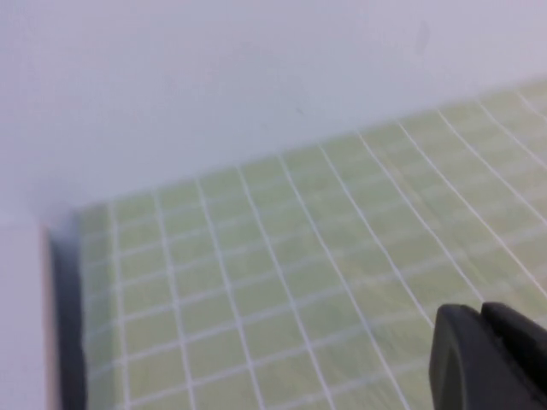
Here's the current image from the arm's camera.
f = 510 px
(1) What is the depth value of the pale strip at (21, 315) (inches)? No need to be exact.
Solution: It's roughly 20 in from the lens.
(2) Who's farther from the camera here, pixel (358, 295) or pixel (514, 44)?
Solution: Pixel (514, 44).
(3) How far from the camera would you say pixel (243, 192) is (inches)? No need to be exact.
Solution: It's 23 in away.
